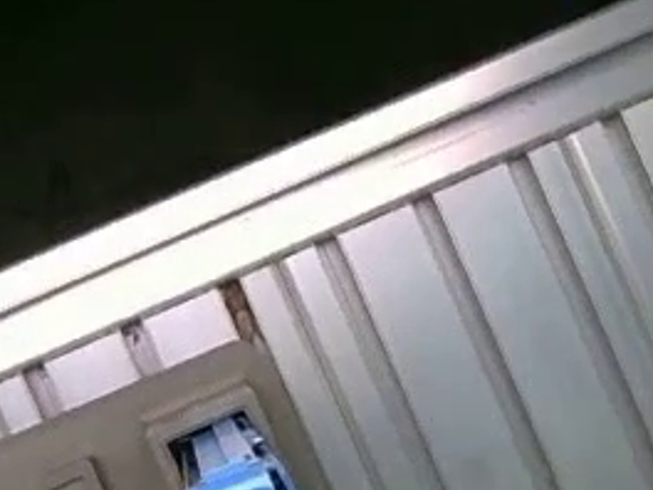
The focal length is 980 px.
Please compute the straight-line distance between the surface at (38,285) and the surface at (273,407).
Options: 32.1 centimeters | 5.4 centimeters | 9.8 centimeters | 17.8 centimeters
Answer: 9.8 centimeters
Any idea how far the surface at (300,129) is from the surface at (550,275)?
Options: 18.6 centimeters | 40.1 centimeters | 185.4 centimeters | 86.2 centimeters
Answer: 86.2 centimeters
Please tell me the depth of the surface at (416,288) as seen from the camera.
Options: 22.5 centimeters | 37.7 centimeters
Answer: 37.7 centimeters
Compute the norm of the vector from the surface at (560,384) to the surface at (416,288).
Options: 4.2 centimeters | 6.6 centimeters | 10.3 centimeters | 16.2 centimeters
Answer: 6.6 centimeters
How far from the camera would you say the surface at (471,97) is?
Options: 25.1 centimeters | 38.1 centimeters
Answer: 38.1 centimeters
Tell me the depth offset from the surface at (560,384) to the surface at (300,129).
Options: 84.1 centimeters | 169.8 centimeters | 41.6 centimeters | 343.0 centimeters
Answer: 84.1 centimeters
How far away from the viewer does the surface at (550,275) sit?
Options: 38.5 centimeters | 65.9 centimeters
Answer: 38.5 centimeters
